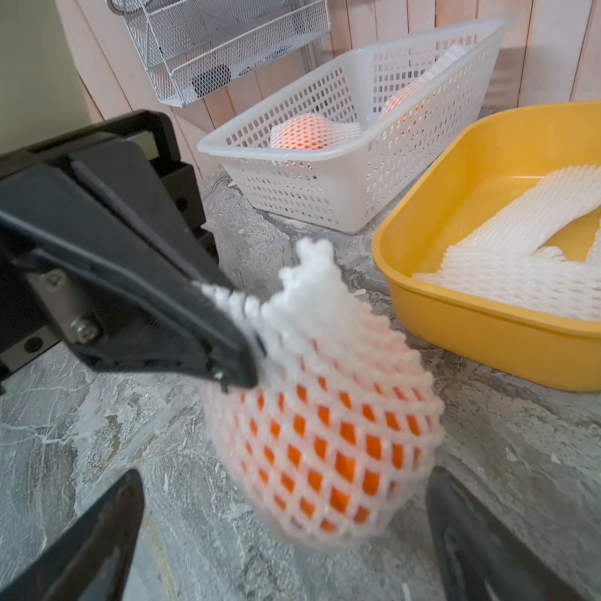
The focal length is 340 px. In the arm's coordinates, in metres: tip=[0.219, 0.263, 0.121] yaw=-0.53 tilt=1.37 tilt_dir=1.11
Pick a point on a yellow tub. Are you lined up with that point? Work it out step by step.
Yellow tub: pixel (566, 353)
Where the gripper would land if lowered vertically: (290, 487)
Offset right in the image ~ 0.120 m
Offset up in the image ~ 0.070 m
Image right, in the arm's axes = (cos(yaw), sin(yaw)) = (cos(-0.53), sin(-0.53)) = (0.863, -0.506)
Image up, in the arm's axes = (-sin(yaw), cos(yaw)) = (0.506, 0.863)
Move = offset right * image right + offset up * image up = 0.120 * (0.863, -0.506) + 0.070 * (0.506, 0.863) = (0.139, 0.000) m
Goal = tip + move = (0.219, 0.263) + (0.139, 0.000) = (0.358, 0.263) m
Distance to move = sqrt(0.139**2 + 0.000**2) = 0.139 m
Lined up (within 0.02 m)? 0.139 >= 0.02, so no
